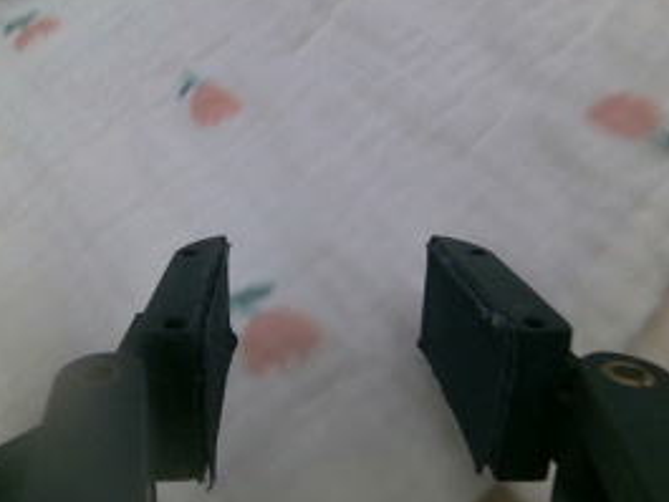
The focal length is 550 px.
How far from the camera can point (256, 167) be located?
149mm

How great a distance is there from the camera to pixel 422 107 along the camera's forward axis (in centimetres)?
15.0

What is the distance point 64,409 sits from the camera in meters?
0.058

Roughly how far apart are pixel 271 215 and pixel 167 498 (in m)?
0.071

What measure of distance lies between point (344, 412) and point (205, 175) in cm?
7.5

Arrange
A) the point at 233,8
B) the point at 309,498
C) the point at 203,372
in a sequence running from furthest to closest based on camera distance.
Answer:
the point at 233,8
the point at 309,498
the point at 203,372

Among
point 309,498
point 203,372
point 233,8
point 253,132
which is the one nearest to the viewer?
point 203,372

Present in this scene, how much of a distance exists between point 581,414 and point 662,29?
0.125 m

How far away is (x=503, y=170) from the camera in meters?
0.138

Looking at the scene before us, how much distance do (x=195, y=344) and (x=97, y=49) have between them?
157 millimetres

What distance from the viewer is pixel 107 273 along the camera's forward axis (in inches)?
5.57

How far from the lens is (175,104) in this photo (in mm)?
165

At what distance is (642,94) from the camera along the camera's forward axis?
14.1 centimetres

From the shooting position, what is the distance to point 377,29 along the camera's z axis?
0.165 meters

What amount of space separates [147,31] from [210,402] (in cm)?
15.3

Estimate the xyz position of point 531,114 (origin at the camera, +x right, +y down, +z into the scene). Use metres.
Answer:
(0.049, -0.034, 0.143)

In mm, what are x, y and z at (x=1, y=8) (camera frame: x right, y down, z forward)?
(-132, -97, 204)

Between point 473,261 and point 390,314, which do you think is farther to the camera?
point 390,314

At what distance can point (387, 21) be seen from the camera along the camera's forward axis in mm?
165

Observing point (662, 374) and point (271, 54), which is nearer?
point (662, 374)

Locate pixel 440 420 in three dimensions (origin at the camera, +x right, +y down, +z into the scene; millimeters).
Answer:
(21, 34, 114)

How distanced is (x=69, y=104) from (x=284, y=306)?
0.107 meters

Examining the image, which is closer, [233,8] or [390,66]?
[390,66]
